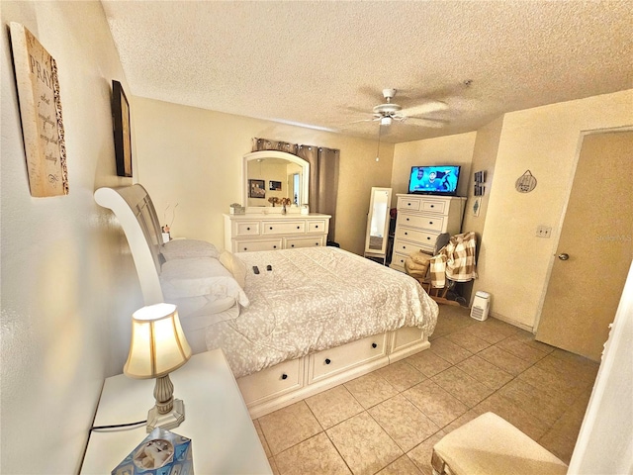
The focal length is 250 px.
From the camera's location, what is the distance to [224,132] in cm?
332

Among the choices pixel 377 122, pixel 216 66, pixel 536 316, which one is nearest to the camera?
pixel 216 66

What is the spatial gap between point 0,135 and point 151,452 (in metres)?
0.73

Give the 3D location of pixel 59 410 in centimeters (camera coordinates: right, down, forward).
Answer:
(-63, 43, 61)

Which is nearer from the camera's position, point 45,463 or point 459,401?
point 45,463

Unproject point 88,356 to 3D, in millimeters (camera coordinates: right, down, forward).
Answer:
(-760, 397, 831)

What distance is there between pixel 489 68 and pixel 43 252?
2.63 metres

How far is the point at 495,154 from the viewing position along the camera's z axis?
9.88 ft

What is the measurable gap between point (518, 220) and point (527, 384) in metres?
1.69

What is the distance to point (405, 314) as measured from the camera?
2.07 meters

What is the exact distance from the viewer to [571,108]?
237 cm

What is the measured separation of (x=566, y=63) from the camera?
1742 millimetres

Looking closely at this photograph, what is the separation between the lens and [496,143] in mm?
3002

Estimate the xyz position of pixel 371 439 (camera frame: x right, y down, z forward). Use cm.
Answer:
(34, 123, 152)

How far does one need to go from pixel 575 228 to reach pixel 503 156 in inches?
40.8

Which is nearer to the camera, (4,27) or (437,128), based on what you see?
(4,27)

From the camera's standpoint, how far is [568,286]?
243 cm

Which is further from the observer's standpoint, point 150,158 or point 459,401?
point 150,158

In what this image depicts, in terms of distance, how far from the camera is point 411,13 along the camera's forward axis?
4.39ft

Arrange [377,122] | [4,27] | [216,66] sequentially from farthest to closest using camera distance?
[377,122], [216,66], [4,27]

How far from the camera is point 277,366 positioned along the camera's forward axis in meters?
1.65

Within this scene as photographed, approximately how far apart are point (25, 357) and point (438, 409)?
2.15 meters

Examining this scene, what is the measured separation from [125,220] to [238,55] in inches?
60.9
